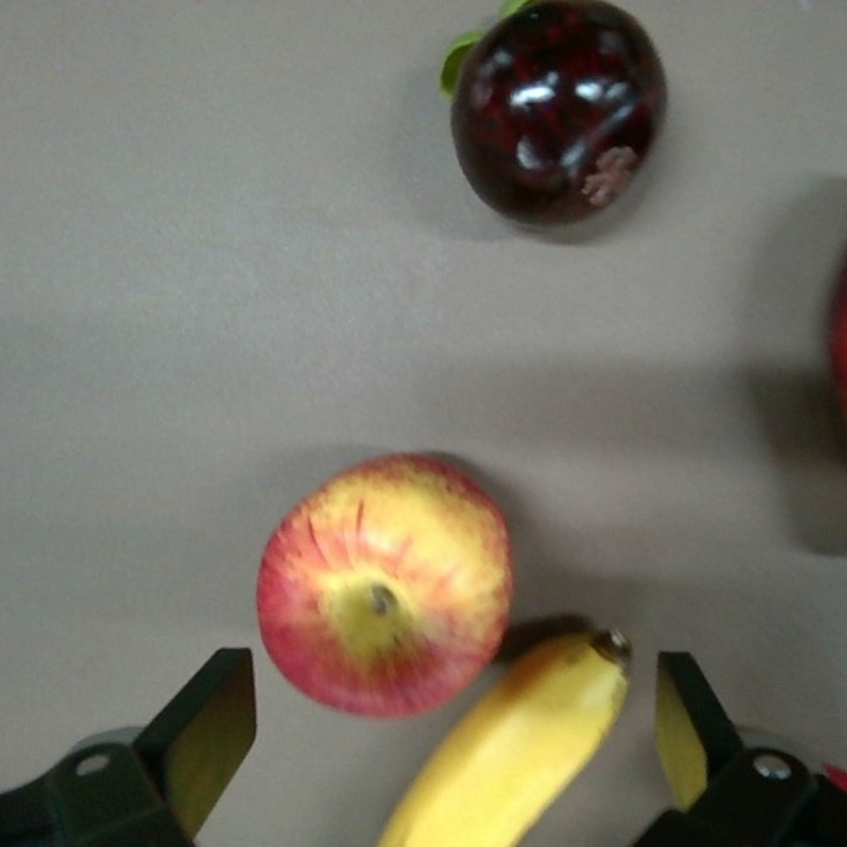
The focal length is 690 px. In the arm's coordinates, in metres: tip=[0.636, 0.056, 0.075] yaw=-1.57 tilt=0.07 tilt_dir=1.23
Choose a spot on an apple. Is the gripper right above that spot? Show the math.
Apple: pixel (383, 583)
Spot straight below the gripper: (463, 658)
Offset right in the picture ≈ -0.020 m
Offset up in the picture ≈ 0.021 m
Picture right, in the arm's axes = (cos(yaw), sin(yaw)) = (cos(-1.57), sin(-1.57)) = (0.001, -1.000)
Picture up, in the arm's axes = (-sin(yaw), cos(yaw)) = (1.000, 0.001)
Move = offset right · picture right + offset up · picture up = -0.020 · (0.001, -1.000) + 0.021 · (1.000, 0.001) = (0.021, 0.020) m
Goal = tip + move = (0.636, 0.056) + (0.021, 0.020) = (0.657, 0.076) m
Length of the move = √(0.021² + 0.020²) = 0.029 m
Lined up (within 0.02 m)? 0.029 ≥ 0.02, so no
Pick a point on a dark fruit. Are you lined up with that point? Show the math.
Dark fruit: pixel (554, 106)
Spot straight below the gripper: (463, 658)
Offset right in the picture ≈ 0.026 m
Offset up in the picture ≈ 0.145 m
Picture right, in the arm's axes = (cos(yaw), sin(yaw)) = (cos(-1.57), sin(-1.57)) = (0.001, -1.000)
Picture up, in the arm's axes = (-sin(yaw), cos(yaw)) = (1.000, 0.001)
Move = offset right · picture right + offset up · picture up = 0.026 · (0.001, -1.000) + 0.145 · (1.000, 0.001) = (0.145, -0.026) m
Goal = tip + move = (0.636, 0.056) + (0.145, -0.026) = (0.781, 0.030) m
Length of the move = √(0.145² + (-0.026)²) = 0.147 m
Lined up (within 0.02 m)? 0.147 ≥ 0.02, so no
